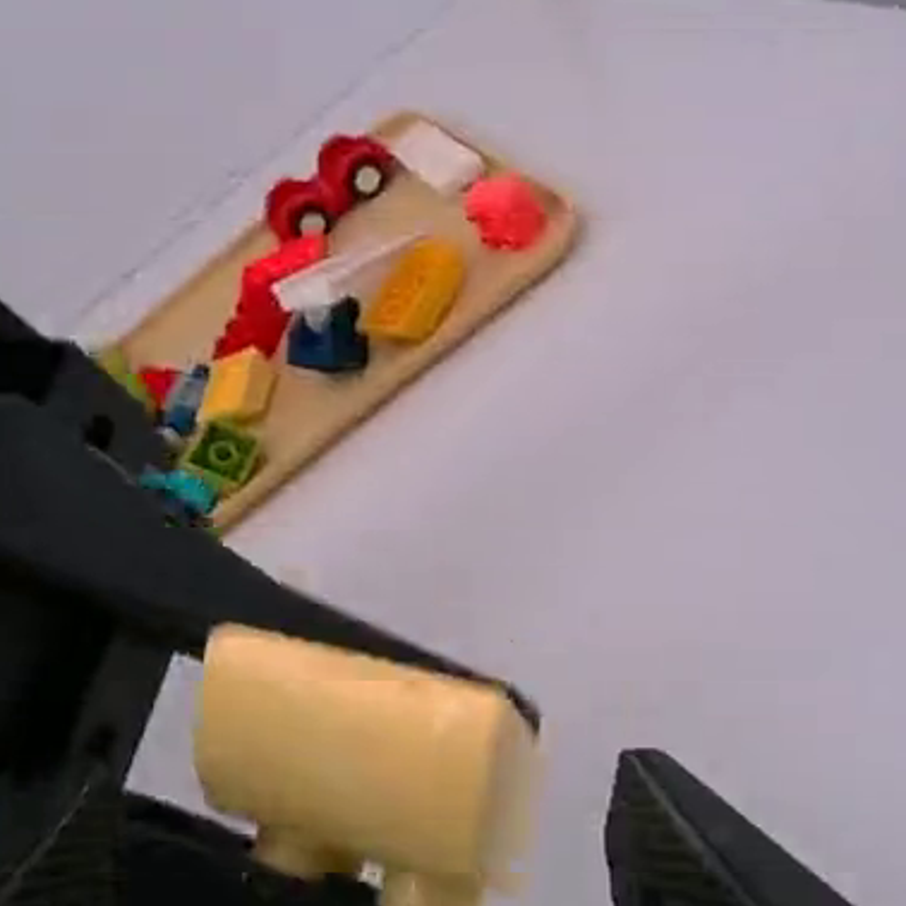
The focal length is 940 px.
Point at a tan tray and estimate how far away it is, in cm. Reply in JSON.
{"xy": [317, 408], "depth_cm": 51.8}
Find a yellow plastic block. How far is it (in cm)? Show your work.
Location: (418, 293)
Edges: (389, 276), (448, 310)
Apparent size = √((448 − 389)² + (310 − 276)²) = 68 px
Real size ≈ 3.8 cm
Distance from the camera = focal length × real size ÷ apparent size = 940 × 3.8 ÷ 68 = 52.5 cm
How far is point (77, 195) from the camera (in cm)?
76.8
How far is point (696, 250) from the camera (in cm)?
43.2
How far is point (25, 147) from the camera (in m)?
0.74
